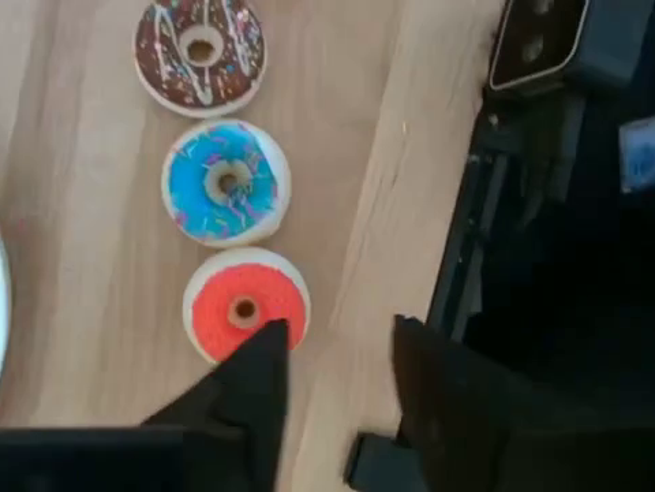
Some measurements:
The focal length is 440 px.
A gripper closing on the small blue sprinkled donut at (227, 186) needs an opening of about 4.9 centimeters.
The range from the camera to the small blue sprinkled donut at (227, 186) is 16.9 centimeters.
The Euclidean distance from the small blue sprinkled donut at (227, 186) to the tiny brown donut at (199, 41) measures 5.4 centimeters.
